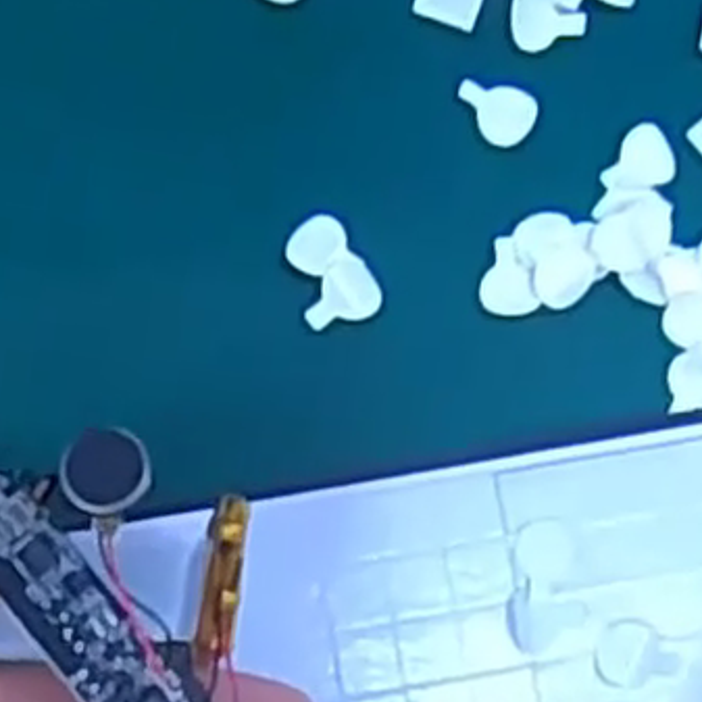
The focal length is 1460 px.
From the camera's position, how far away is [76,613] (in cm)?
15.2

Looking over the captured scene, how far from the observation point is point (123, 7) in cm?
21.7

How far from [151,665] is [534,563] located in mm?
69

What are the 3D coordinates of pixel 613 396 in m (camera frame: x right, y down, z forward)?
(0.037, 0.007, 0.216)

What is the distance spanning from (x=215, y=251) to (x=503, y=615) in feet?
0.214

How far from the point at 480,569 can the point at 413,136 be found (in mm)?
63

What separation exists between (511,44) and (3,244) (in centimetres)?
8.0

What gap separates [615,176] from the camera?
223 millimetres

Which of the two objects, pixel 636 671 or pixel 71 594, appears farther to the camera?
pixel 636 671

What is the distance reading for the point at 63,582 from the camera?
0.153 metres

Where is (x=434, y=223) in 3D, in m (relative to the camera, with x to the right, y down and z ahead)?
(0.012, -0.018, 0.216)

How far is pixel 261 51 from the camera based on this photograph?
0.715ft

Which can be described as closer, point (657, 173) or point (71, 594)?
point (71, 594)

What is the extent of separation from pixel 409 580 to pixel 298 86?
7.3 cm

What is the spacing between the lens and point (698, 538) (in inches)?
8.32

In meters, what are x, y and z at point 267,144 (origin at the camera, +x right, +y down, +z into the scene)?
(-0.012, -0.029, 0.215)

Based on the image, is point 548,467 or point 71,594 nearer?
point 71,594

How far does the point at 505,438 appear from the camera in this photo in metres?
0.212

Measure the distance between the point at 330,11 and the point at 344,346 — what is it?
0.162ft

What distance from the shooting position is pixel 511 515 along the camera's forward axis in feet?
0.679

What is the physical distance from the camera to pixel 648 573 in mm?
209
